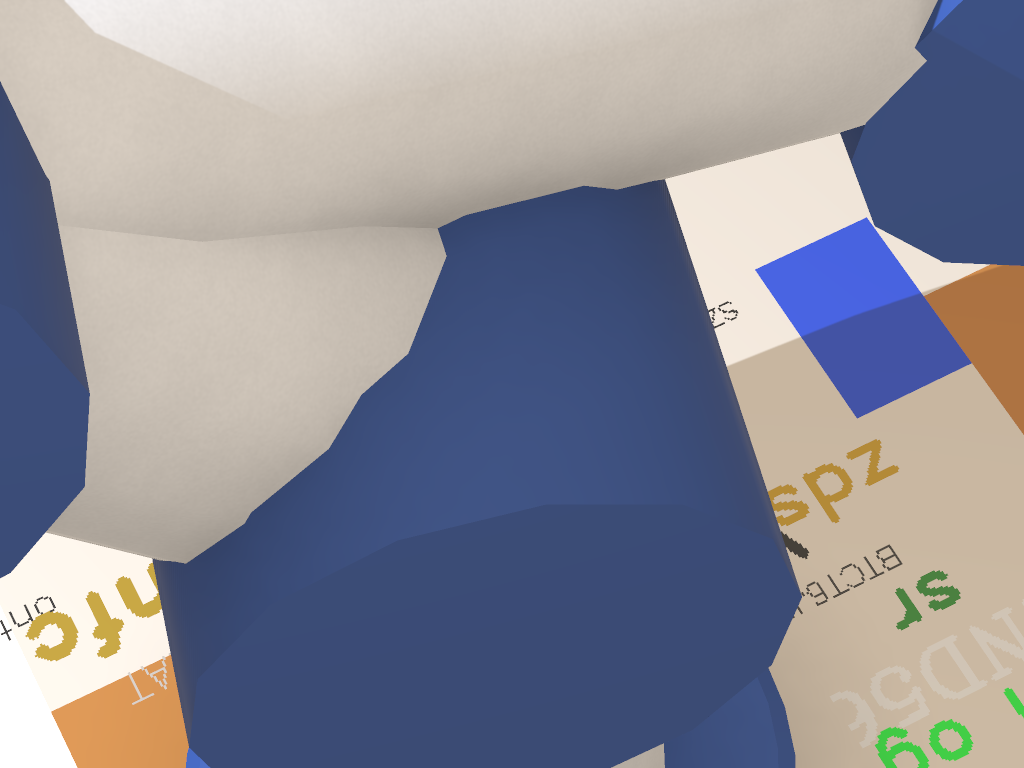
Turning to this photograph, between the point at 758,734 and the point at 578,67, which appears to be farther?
the point at 758,734

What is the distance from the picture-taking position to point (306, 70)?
44.8 centimetres

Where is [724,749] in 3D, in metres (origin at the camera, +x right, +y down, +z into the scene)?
(0.048, 0.083, 0.673)

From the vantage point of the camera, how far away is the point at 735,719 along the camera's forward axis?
67.7 cm

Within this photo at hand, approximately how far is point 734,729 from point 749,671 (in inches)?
5.95

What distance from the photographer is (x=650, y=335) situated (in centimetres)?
49.4

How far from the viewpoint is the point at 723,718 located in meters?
0.677

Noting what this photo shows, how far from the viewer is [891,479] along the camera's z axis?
2.453ft

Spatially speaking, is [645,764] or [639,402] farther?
[645,764]

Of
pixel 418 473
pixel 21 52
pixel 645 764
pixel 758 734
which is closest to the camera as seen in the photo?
pixel 21 52

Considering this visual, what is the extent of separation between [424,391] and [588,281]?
3.7 cm

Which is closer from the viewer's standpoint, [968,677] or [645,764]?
[645,764]

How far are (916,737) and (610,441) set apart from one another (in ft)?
0.857

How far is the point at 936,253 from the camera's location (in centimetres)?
58.8

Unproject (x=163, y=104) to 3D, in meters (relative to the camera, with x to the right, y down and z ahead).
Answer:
(-0.051, -0.041, 0.435)

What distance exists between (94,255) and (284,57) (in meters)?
0.042

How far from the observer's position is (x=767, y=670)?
68.7cm

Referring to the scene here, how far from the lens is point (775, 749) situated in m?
0.672

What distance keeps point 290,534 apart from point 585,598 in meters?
0.052

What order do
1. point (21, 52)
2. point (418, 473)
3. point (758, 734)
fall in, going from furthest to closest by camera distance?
point (758, 734) → point (418, 473) → point (21, 52)

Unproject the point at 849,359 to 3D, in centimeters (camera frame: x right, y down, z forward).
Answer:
(8.7, -0.6, 76.7)

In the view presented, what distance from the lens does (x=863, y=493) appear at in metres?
0.746

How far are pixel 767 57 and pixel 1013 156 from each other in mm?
80
